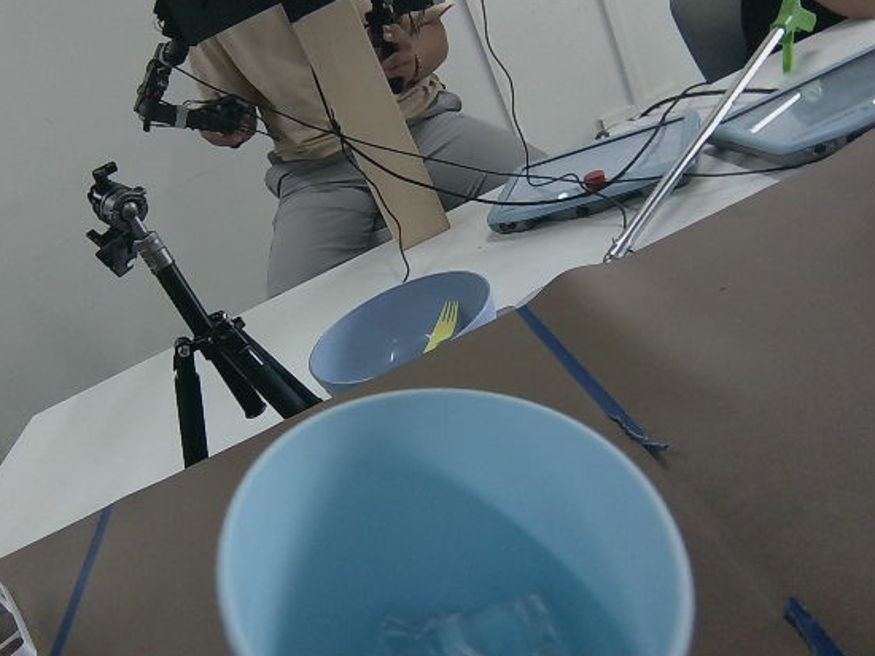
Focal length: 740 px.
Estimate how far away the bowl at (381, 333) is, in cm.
73.2
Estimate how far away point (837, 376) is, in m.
0.40
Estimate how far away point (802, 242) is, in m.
0.53
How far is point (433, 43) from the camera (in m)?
1.56
